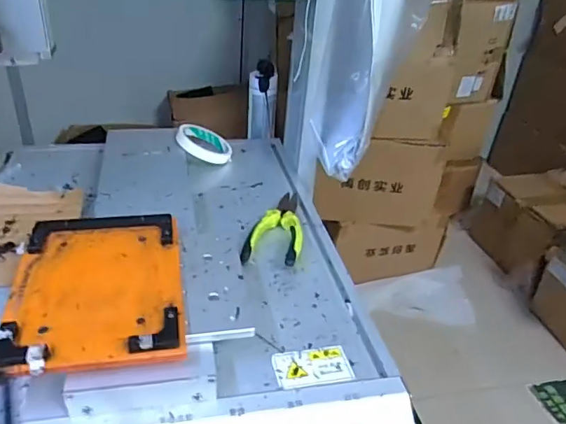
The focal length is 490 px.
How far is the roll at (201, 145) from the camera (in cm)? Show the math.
Edges: (176, 132), (231, 156)
Real span parallel to the image plane ≈ 9.6 cm
Span in the image = √((231 − 176)² + (156 − 132)²) = 60 px
Distance from the camera = focal length × real span / span in the image = 490 × 9.6 / 60 = 78.4 cm
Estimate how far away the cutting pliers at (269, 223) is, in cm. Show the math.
Edges: (288, 192), (288, 266)
Real span parallel to the image plane ≈ 9.4 cm
Span in the image = 266 − 192 = 74 px
Distance from the camera = focal length × real span / span in the image = 490 × 9.4 / 74 = 62.2 cm
